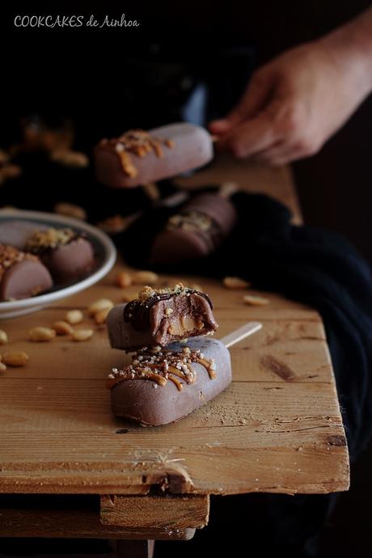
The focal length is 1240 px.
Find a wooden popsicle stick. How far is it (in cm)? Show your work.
Location: (241, 333)
Endpoints: (223, 343), (261, 323)
Size in the image = √((261 - 223)² + (343 - 323)²) = 43 px
True size ≈ 3.0 cm
Distance from the camera = focal length × true size / size in the image = 1240 × 3.0 / 43 = 86.5 cm
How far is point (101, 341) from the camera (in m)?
0.877
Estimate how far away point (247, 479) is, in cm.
71.7
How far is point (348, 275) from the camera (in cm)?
99.5
